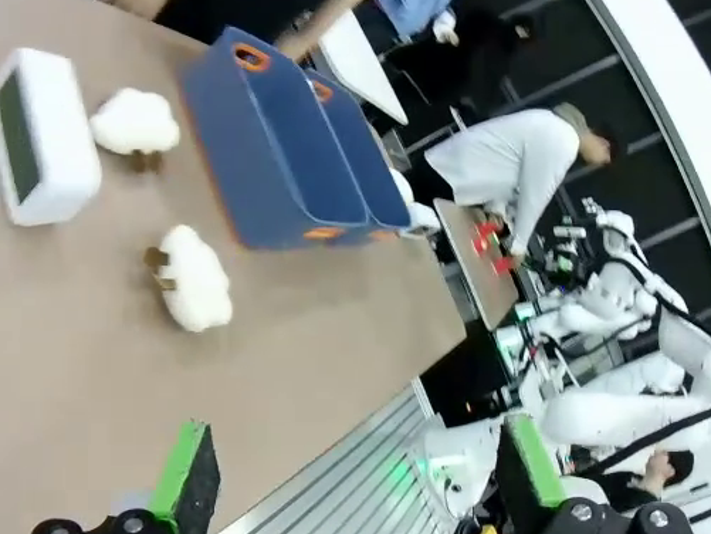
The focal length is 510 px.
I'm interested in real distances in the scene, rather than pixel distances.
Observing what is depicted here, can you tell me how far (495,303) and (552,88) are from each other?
2837 millimetres

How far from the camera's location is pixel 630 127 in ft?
13.124

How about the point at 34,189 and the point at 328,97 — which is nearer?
the point at 34,189

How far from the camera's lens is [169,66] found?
616 mm

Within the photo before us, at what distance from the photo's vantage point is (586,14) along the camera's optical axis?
3.924m

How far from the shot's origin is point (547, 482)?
0.109 metres

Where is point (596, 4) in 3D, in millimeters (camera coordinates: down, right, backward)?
(-2344, 2116, -3805)

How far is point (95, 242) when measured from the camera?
0.409 metres

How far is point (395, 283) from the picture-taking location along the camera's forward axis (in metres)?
0.963

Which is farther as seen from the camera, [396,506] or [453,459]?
[453,459]

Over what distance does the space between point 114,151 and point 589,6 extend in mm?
4700

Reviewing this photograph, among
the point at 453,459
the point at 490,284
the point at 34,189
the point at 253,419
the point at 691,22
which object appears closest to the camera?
the point at 34,189

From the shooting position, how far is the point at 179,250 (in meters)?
0.448

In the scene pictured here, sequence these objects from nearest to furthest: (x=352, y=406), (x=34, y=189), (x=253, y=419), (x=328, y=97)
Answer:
(x=34, y=189) → (x=253, y=419) → (x=352, y=406) → (x=328, y=97)

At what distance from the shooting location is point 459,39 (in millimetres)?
2949

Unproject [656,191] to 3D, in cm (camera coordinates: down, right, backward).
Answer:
(-71.0, 268.8, -404.3)

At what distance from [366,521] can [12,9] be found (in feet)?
3.021

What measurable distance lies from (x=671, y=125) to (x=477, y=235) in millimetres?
2721

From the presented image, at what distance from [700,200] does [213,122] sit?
181.22 inches

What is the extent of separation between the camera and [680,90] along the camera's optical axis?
144.86 inches

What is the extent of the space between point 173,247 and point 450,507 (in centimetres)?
95.6

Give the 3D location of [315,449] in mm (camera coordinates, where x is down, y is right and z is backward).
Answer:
(208, -46, -561)

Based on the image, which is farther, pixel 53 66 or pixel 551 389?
pixel 551 389
